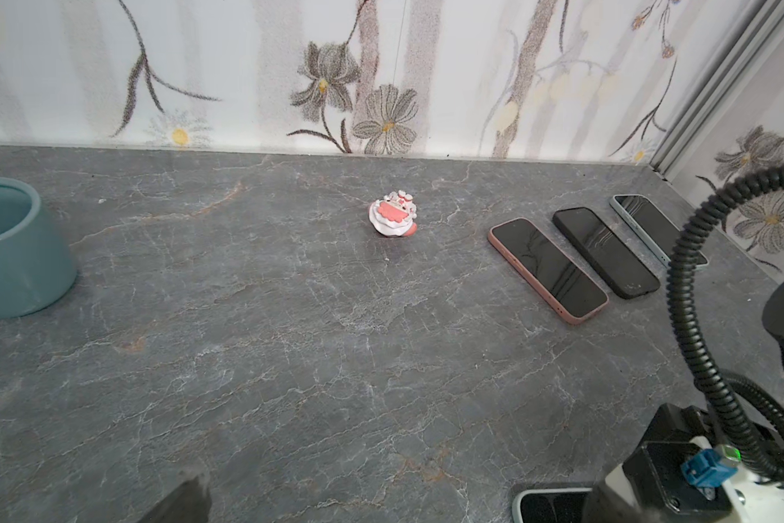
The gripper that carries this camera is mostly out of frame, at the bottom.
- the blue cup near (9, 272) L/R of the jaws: left
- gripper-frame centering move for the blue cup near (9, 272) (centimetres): left by 27.2; down by 2.6
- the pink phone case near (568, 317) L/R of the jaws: right
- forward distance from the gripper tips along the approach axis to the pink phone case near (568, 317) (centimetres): 29.3
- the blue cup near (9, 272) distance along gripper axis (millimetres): 185
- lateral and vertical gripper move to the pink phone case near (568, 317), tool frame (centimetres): right by 19.5; down by 13.0
